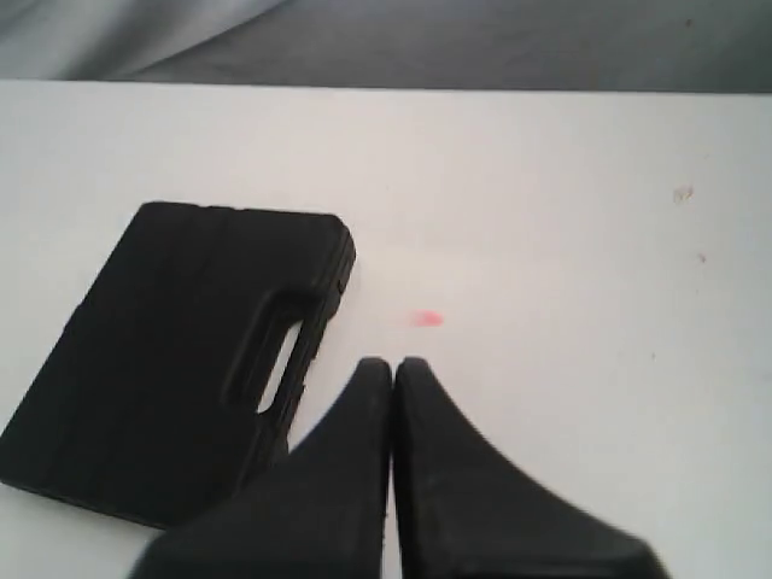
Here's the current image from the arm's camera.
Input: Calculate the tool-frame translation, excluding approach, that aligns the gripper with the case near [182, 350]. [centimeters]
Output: 16.1cm to the left, then 15.9cm down.
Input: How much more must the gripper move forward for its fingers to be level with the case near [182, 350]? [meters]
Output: 0.330m.
